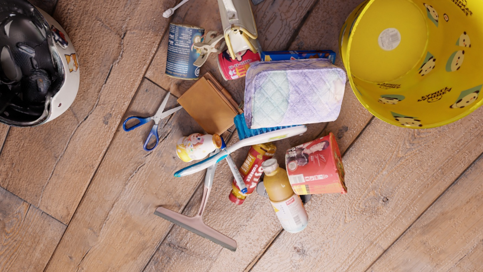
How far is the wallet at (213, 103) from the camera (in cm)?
80.6
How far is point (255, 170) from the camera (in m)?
0.81
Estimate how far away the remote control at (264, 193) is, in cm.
86.1
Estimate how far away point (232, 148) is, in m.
0.73
